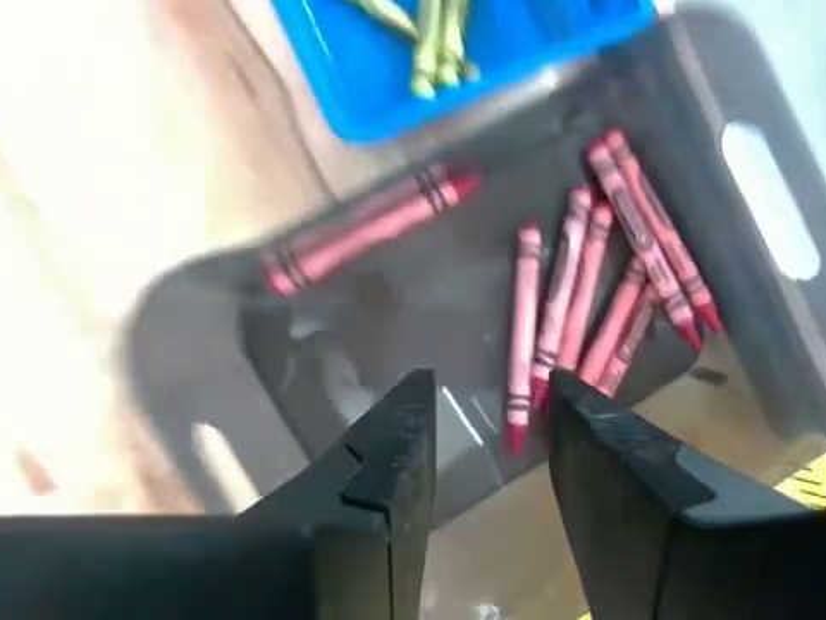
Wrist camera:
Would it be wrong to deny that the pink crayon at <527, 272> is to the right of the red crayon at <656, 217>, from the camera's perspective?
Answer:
No
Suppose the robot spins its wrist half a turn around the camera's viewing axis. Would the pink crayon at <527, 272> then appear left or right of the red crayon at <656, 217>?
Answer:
Right
